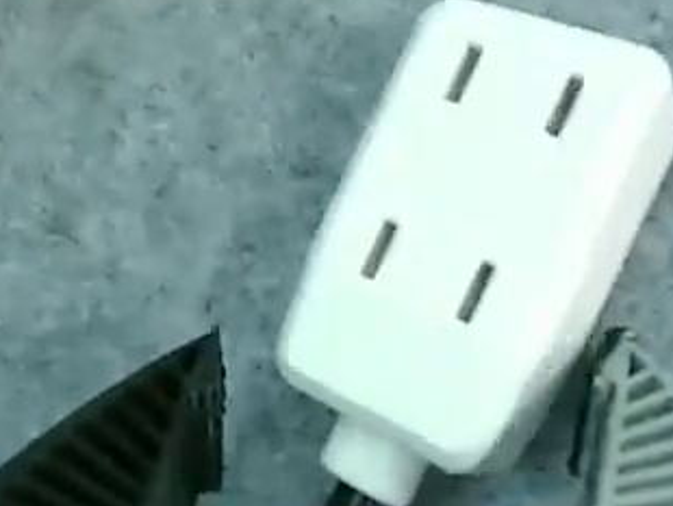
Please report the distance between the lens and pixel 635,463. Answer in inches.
Approx. 4.0 in.
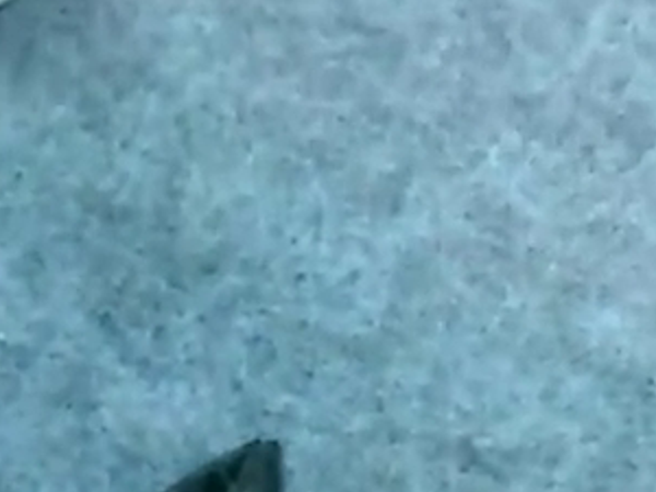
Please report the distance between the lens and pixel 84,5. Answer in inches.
Approx. 4.8 in.
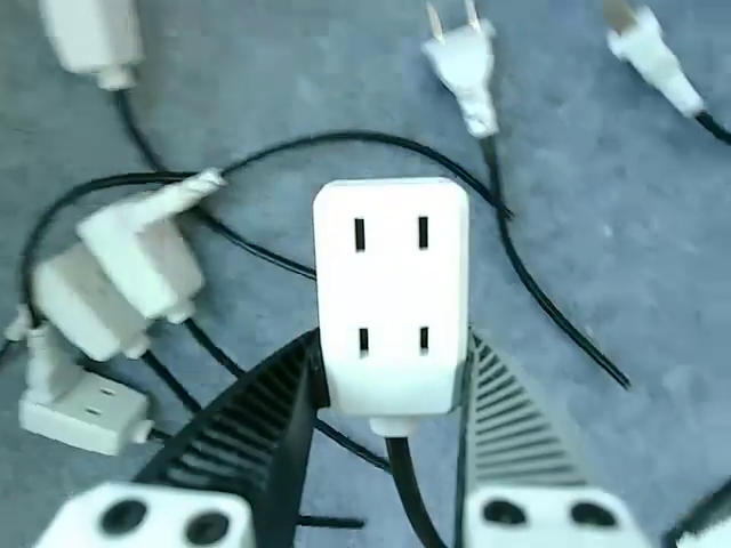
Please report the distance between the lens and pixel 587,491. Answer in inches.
Approx. 3.0 in.
